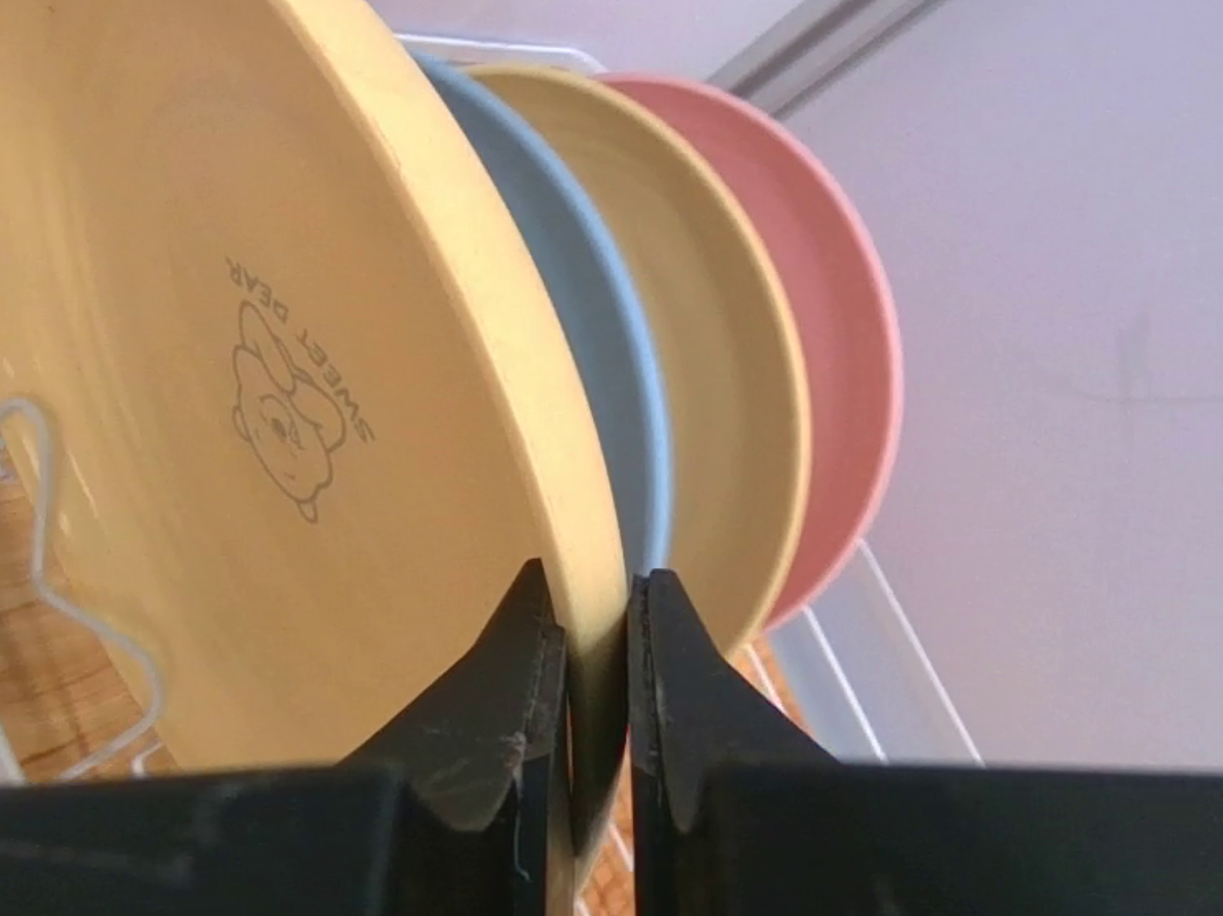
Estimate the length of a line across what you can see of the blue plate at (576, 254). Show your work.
Physical span ~ 9.1 cm
Edge pixels: (493, 94), (670, 519)
Span in pixels = sqrt((670 - 493)**2 + (519 - 94)**2) = 460 px
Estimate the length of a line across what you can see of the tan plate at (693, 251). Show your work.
Physical span ~ 14.0 cm
Edge pixels: (585, 77), (785, 576)
Span in pixels = sqrt((785 - 585)**2 + (576 - 77)**2) = 538 px
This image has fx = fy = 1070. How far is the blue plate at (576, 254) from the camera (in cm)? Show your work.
Distance = focal length * physical span / span in pixels = 1070 * 9.1 / 460 = 21.2 cm
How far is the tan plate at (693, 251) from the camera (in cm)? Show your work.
Distance = focal length * physical span / span in pixels = 1070 * 14.0 / 538 = 27.8 cm
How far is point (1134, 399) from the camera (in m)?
0.457
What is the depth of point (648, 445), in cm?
20.9
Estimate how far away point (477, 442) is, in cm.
14.4
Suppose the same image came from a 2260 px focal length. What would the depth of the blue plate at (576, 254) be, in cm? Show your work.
Distance = focal length * physical span / span in pixels = 2260 * 9.1 / 460 = 44.7 cm
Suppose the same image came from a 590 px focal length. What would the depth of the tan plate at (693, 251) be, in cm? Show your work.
Distance = focal length * physical span / span in pixels = 590 * 14.0 / 538 = 15.4 cm
